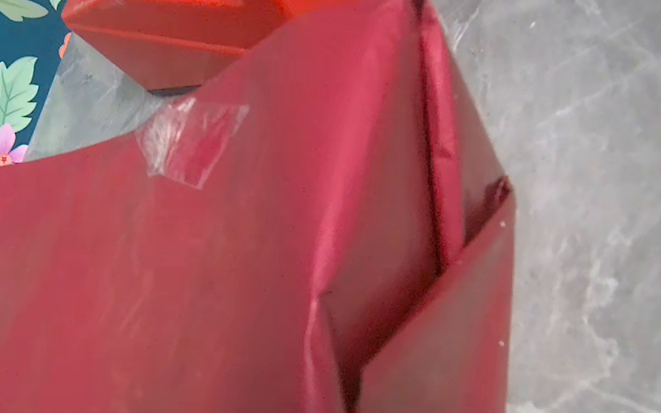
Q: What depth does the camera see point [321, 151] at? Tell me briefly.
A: That's 82 mm.
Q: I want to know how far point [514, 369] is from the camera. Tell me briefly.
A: It's roughly 129 mm from the lens.
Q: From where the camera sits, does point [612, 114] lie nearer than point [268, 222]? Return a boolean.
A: false
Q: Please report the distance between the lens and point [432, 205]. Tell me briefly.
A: Maybe 94 mm.
